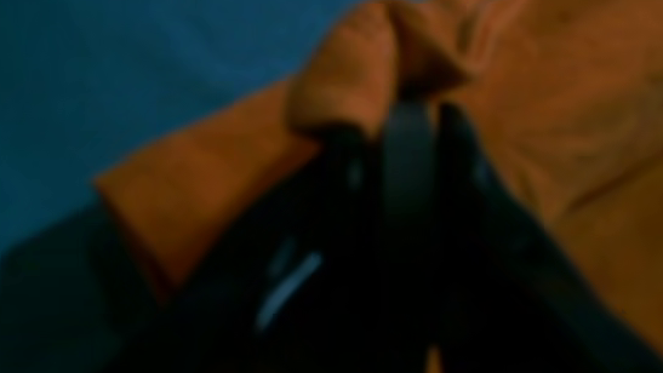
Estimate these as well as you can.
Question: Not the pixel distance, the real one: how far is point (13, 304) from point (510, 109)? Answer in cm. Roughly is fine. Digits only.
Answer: 13

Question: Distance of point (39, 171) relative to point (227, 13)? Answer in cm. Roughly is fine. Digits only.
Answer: 6

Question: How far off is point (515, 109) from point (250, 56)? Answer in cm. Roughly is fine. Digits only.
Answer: 7

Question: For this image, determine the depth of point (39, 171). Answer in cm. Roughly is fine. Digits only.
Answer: 17

